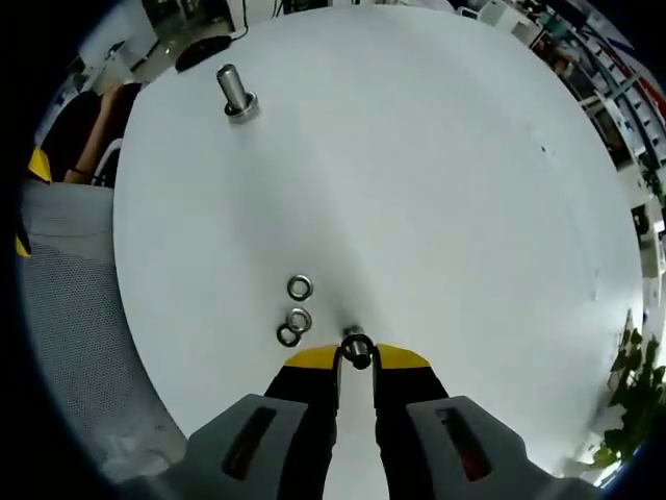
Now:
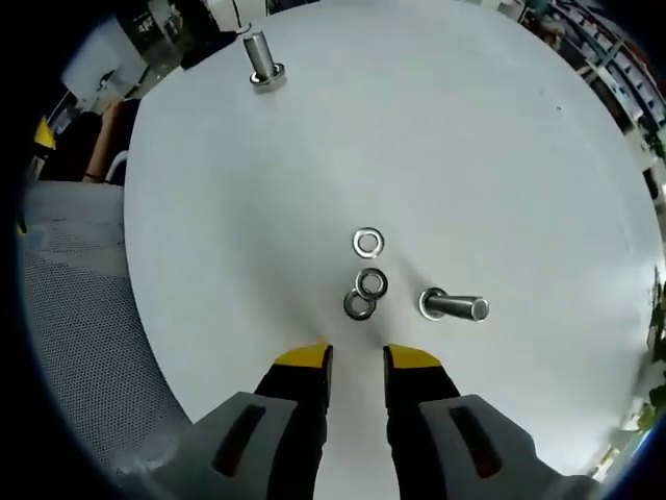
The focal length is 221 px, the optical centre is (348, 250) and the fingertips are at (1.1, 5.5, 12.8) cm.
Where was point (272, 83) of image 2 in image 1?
[244, 115]
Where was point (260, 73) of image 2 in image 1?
[233, 104]
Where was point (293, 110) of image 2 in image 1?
[264, 142]
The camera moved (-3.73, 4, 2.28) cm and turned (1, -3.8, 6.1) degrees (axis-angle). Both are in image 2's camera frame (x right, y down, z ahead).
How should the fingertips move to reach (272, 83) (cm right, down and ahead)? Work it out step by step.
Match in image 1: (244, 115)
Lens distortion: too large to triangulate
Depth ≈ 15.7 cm
Right of the camera ≈ -7.3 cm
Down from the camera ≈ -16.0 cm
From the fingertips = (right, down, depth) − fingertips = (-7.3, -16.0, 15.7) − (1.1, 5.5, 12.8) = (-8.4, -21.5, 2.9) cm
Would the fingertips close on that exact spot? no
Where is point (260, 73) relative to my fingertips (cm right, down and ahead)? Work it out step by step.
Match in image 1: (233, 104)
Lens distortion: too large to triangulate
Depth ≈ 14.4 cm
Right of the camera ≈ -8.2 cm
Down from the camera ≈ -16.6 cm
From the fingertips = (right, down, depth) − fingertips = (-8.2, -16.6, 14.4) − (1.1, 5.5, 12.8) = (-9.3, -22.1, 1.6) cm
Would the fingertips close on that exact spot? no
